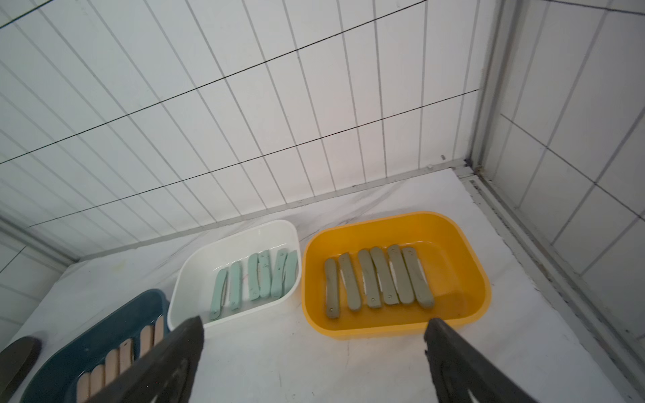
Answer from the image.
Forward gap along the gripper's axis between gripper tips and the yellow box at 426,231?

Something like 26.0 cm.

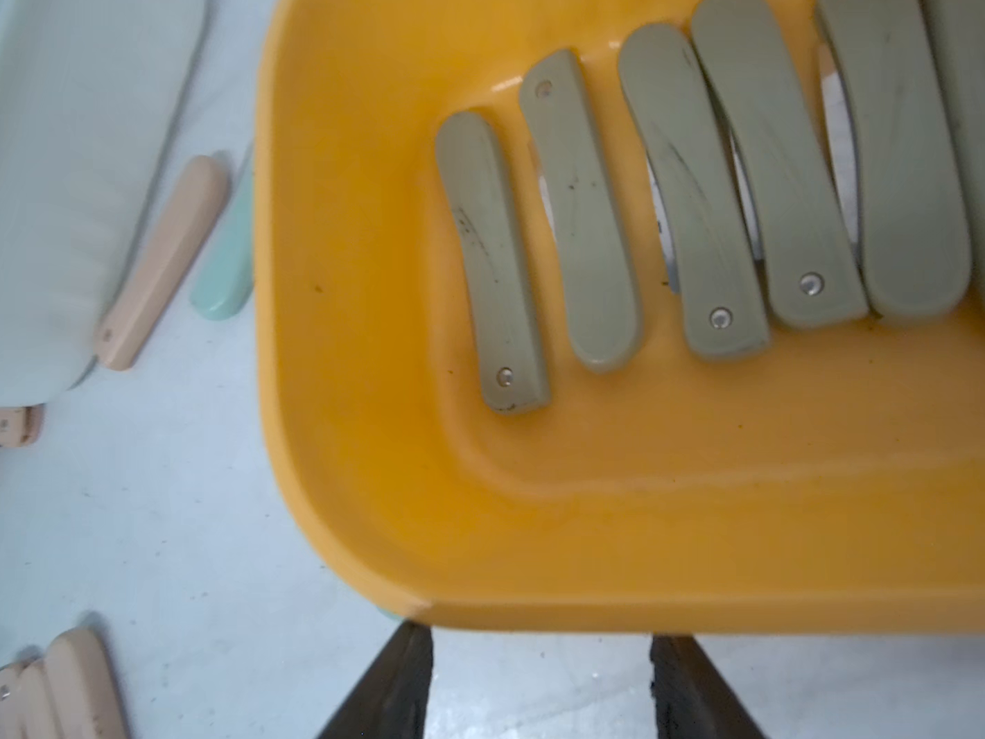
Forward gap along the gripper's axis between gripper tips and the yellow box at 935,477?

Something like 3.3 cm.

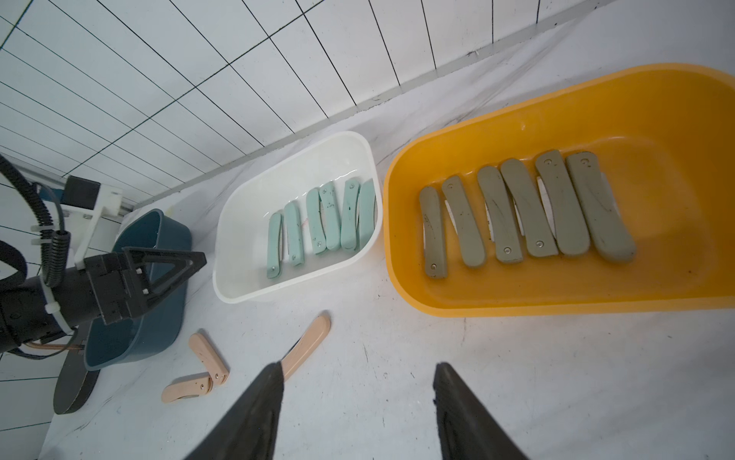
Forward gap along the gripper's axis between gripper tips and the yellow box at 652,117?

Something like 16.5 cm.

